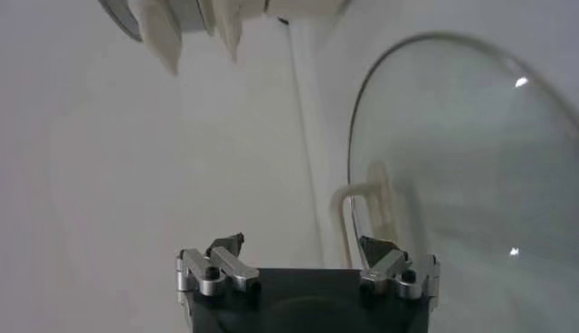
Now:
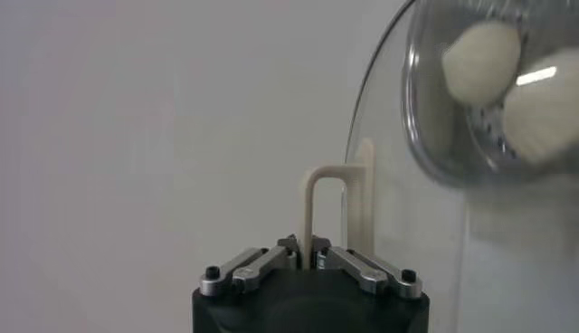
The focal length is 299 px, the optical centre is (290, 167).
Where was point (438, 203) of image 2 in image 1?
[272, 100]
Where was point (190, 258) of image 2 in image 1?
[62, 214]
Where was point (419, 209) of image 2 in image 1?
[257, 110]
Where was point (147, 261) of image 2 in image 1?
[20, 229]
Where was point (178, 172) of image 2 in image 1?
[23, 139]
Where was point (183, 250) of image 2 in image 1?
[52, 209]
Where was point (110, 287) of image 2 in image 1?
out of view
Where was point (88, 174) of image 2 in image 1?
out of view
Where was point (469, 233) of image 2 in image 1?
[301, 116]
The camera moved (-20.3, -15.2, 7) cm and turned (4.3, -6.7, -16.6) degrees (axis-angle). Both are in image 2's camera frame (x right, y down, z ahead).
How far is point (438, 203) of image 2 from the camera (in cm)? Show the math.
Match in image 1: (272, 100)
Lens distortion: small
With the camera's turn undone = (272, 100) rotated by (-4.3, 6.7, 16.6) degrees = (323, 125)
Shift in x = 323 - 438 = -115 px
Pixels from centre = 323 - 290 = 33 px
Depth = (focal length * move right - pixels from centre * move ahead) / shift = (299 * (-20.3) - 33 * 7) / (-115) = (-6069.7 - 231) / (-115) = -6300.7 / (-115) = 54.8 cm
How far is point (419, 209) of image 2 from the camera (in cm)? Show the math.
Match in image 1: (257, 110)
Lens distortion: small
With the camera's turn undone = (257, 110) rotated by (-4.3, 6.7, 16.6) degrees = (306, 131)
Shift in x = 306 - 419 = -113 px
Pixels from centre = 306 - 290 = 16 px
Depth = (focal length * move right - pixels from centre * move ahead) / shift = (299 * (-20.3) - 16 * 7) / (-113) = (-6069.7 - 112) / (-113) = -6181.7 / (-113) = 54.7 cm
